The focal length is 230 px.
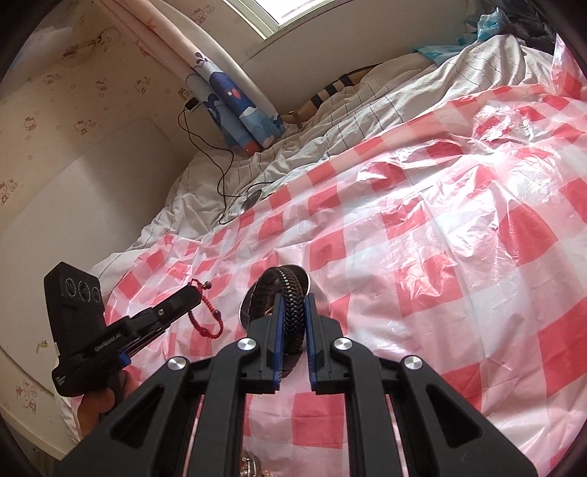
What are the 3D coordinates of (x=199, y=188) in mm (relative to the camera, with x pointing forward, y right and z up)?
(774, -355, 219)

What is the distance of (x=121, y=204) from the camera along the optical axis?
75.5 cm

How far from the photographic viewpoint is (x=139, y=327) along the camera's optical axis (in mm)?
132

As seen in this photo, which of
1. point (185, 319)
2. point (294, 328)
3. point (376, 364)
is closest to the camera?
point (376, 364)

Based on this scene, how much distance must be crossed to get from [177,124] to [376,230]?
1201 millimetres

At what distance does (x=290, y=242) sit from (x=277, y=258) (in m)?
0.033

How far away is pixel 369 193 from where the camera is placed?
32.7 cm

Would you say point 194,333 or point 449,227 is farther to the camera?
point 194,333

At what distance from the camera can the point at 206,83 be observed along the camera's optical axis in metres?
0.642

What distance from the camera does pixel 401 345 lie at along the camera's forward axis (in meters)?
0.152

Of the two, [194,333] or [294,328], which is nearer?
[294,328]

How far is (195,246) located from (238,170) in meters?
0.328

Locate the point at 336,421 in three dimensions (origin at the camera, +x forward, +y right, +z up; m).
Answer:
(0.140, 0.034, -0.141)

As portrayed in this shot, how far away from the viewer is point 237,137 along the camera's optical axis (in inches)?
30.29

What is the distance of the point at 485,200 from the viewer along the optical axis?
17.1cm

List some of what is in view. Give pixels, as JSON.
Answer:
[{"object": "black braided bracelet", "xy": [290, 305]}]

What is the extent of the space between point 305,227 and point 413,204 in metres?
0.173

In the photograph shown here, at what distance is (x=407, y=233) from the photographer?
235mm
